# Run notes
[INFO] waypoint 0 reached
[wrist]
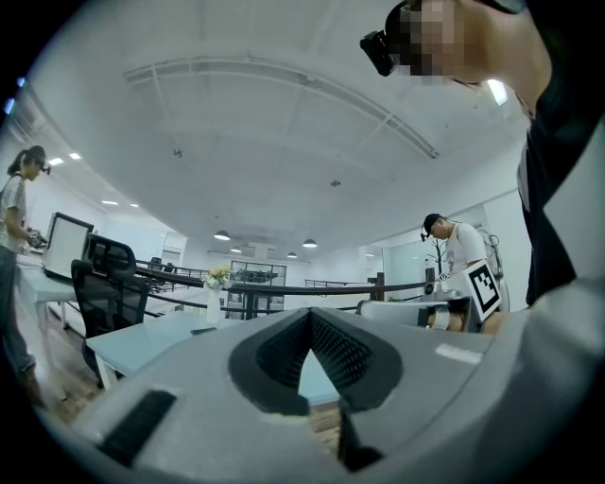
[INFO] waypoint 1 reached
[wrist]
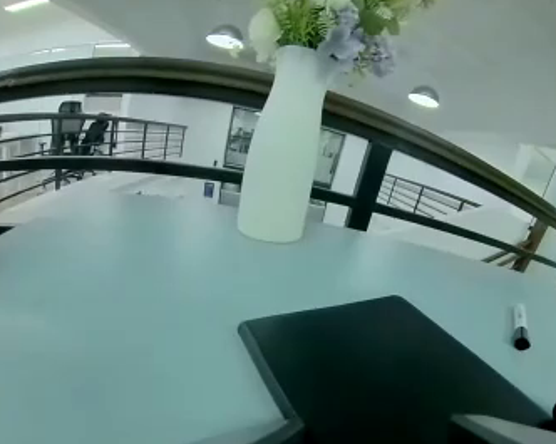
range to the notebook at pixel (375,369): 0.10 m
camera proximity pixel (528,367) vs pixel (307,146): Pixel (528,367)
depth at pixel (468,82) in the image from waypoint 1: 3.38 m
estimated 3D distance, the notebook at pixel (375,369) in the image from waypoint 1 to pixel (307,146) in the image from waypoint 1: 0.29 m
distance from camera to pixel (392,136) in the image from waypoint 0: 2.13 m
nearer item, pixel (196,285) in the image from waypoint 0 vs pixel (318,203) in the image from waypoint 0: Pixel (196,285) in the image from waypoint 0
